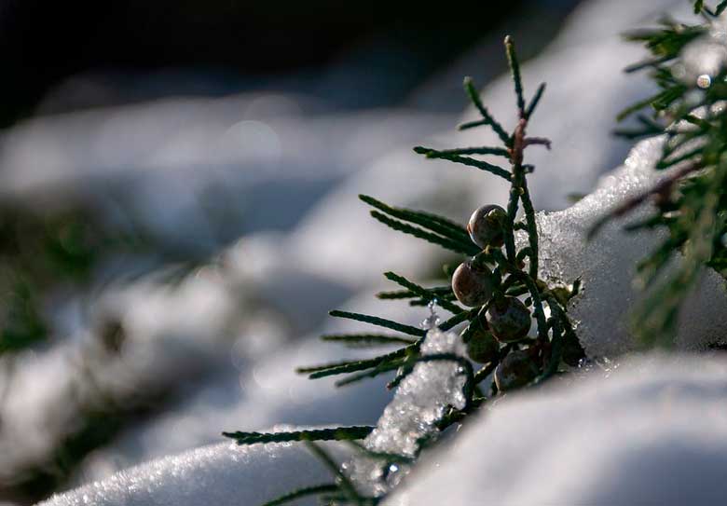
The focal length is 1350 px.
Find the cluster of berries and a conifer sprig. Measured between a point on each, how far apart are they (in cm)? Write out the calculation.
Cluster of berries: at (493, 306), depth ≈ 22.8 cm
Conifer sprig: at (300, 434), depth ≈ 21.6 cm
Offset in the image plane ≈ 3.8 cm
Depth offset = 22.8 - 21.6 = 1.2 cm
Straight-line distance = sqrt(offset in the image plane^2 + depth offset^2) = sqrt(3.8^2 + 1.2^2) = 4.0 cm
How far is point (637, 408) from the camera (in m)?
0.171
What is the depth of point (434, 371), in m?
0.213
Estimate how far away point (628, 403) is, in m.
0.172
